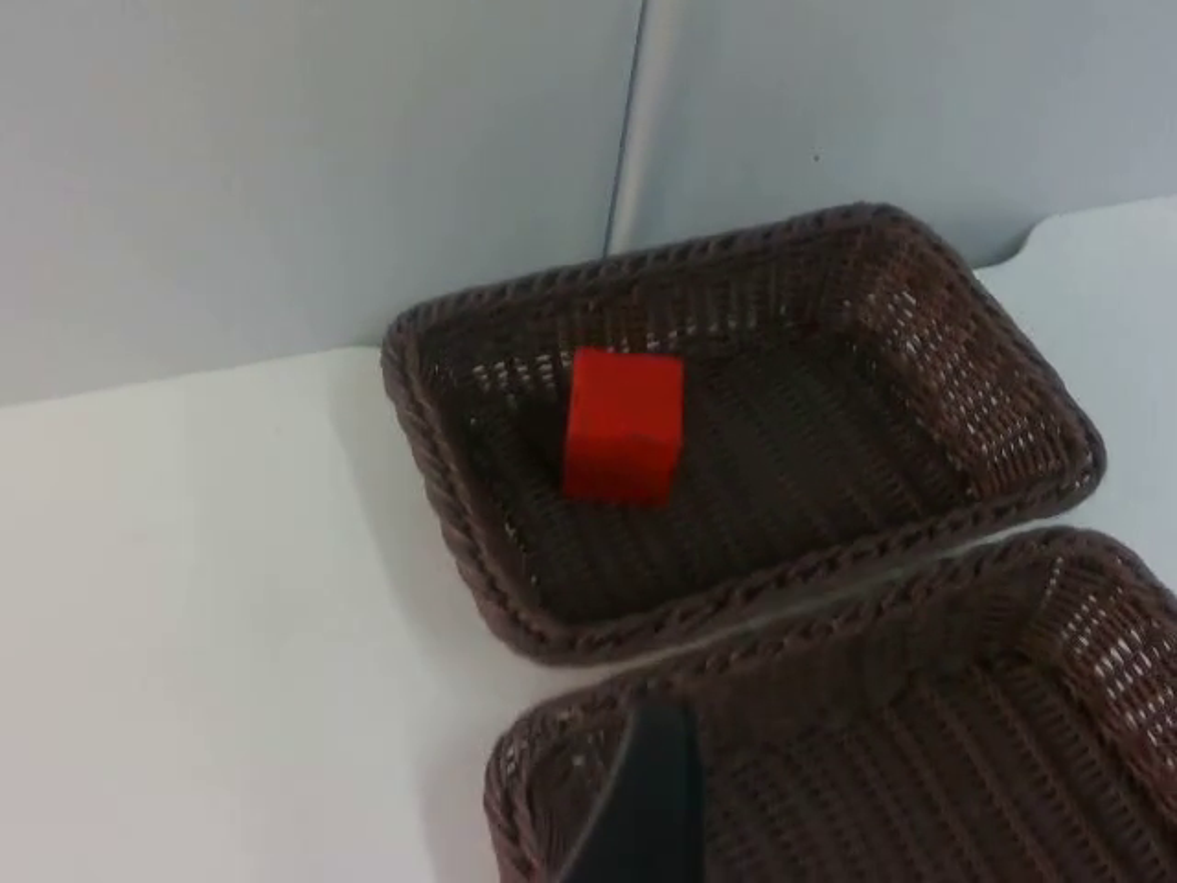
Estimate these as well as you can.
Planning a pinch grasp on the red cube: how wide is it? I need it in millimeters. Format: JSON
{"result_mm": 48}
What's the camera's distance to the red cube? I need it in millimeters. Format: JSON
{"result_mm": 481}
